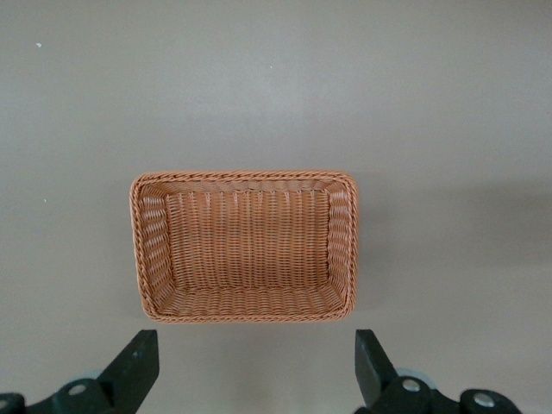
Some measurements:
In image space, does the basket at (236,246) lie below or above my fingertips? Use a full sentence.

The basket at (236,246) appears above the fingertips in the 2D image.

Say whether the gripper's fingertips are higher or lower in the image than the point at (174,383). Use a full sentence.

The gripper's fingertips are higher in the image.

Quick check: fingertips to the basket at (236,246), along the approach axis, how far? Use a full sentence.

The approach-axis offset between the TCP and the basket at (236,246) is 40.6cm.

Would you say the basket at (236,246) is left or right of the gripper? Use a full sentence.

In this image, the basket at (236,246) sits on the gripper's left.

